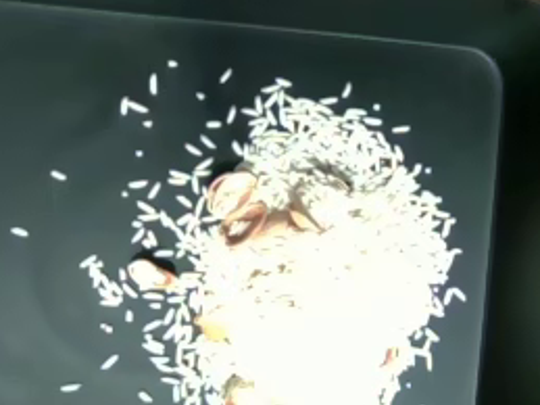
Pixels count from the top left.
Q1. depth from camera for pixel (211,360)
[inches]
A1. The z-distance from the camera to pixel (211,360) is 9.5 in.

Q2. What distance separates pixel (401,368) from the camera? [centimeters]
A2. The camera is separated from pixel (401,368) by 24.9 cm.

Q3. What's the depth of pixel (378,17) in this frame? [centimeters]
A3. From the lens, pixel (378,17) is about 23.1 cm away.

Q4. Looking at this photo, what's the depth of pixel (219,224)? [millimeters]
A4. The depth of pixel (219,224) is 239 mm.

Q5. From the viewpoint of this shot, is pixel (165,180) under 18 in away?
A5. Yep.

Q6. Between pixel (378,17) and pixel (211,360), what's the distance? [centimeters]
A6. The straight-line distance between pixel (378,17) and pixel (211,360) is 13.3 cm.

